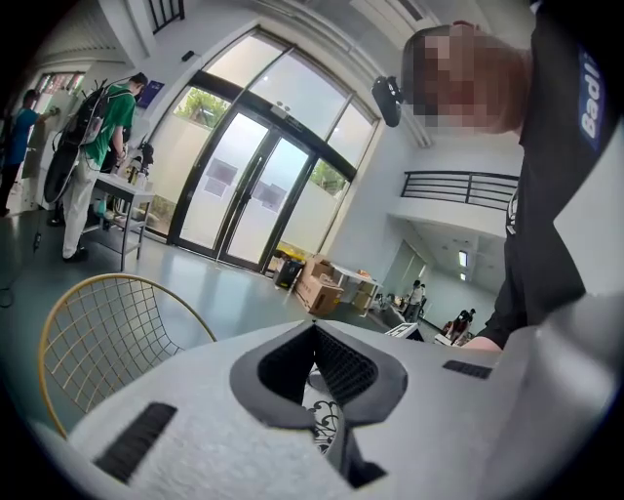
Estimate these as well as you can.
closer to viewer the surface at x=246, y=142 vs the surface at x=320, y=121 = The surface at x=246, y=142.
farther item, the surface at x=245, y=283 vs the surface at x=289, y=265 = The surface at x=289, y=265.
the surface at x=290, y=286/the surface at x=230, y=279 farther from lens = The surface at x=290, y=286.
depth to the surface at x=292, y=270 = 2.33m.
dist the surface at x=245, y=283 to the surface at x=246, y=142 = 2.08m.
